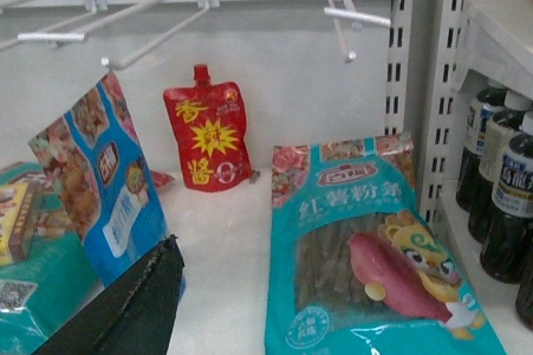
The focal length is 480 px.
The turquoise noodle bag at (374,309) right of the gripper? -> Yes.
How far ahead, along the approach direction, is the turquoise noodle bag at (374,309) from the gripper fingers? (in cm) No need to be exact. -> ~21 centimetres.
